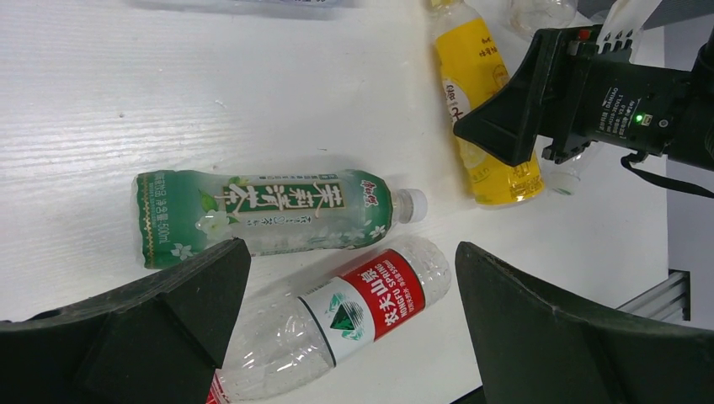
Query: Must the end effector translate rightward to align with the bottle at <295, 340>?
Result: no
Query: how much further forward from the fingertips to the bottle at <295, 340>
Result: 10 mm
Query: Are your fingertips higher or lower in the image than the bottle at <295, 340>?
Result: higher
